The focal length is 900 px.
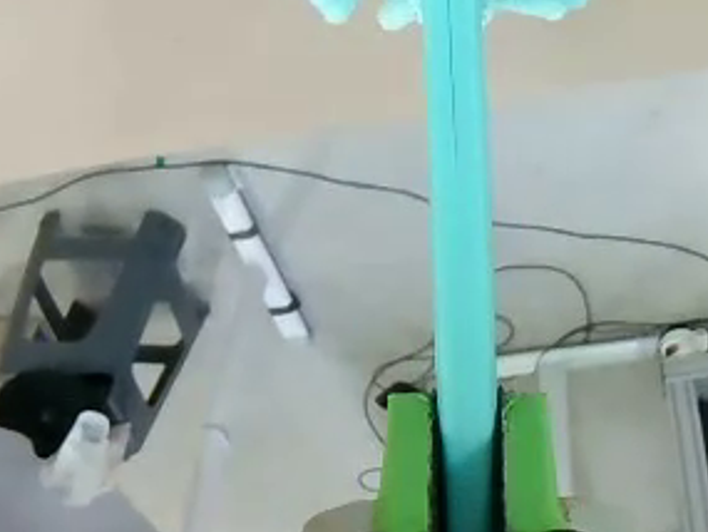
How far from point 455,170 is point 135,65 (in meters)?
0.423

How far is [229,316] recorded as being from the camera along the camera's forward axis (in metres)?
2.060

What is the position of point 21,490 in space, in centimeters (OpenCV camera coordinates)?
(-111.6, 75.7, 282.7)

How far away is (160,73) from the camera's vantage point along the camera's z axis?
20.68 inches

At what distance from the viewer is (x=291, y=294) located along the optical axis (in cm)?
196.4

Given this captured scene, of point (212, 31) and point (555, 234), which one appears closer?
point (212, 31)

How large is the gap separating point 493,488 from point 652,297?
1.785 meters

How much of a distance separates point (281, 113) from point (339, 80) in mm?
44

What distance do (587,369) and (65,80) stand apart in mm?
1612

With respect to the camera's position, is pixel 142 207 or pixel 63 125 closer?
pixel 63 125

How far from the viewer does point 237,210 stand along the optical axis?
69.63 inches

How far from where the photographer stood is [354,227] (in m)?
1.805

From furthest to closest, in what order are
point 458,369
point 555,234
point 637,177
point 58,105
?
point 555,234 → point 637,177 → point 58,105 → point 458,369

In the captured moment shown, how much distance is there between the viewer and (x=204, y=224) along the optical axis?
6.114ft

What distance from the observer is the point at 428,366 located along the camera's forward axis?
2.087m

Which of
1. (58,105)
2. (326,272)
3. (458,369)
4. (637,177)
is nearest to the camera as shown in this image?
(458,369)

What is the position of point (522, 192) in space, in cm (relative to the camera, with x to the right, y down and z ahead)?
(31.7, -13.6, 167.4)

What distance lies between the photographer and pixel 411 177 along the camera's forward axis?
1699 mm

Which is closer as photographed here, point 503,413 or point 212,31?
point 503,413

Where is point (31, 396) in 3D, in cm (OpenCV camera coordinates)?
(-61.8, 25.4, 164.6)

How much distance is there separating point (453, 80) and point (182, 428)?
92.02 inches

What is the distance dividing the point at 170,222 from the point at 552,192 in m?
0.788

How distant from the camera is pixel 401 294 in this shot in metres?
1.917
